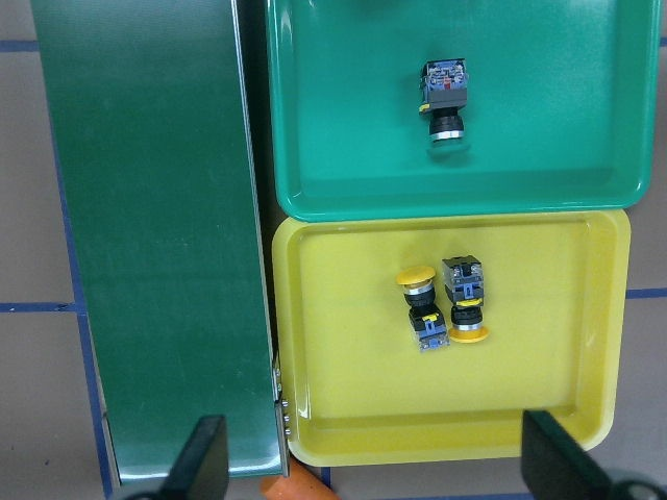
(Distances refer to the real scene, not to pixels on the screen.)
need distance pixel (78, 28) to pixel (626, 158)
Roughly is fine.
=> 47 centimeters
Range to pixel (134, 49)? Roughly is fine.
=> 36 centimeters
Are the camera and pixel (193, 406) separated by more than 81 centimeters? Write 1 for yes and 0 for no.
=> 0
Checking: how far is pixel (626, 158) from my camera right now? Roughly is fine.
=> 44 centimeters
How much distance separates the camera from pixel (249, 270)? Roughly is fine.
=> 41 centimeters
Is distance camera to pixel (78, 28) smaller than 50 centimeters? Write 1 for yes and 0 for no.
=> 1
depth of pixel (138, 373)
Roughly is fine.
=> 42 centimeters
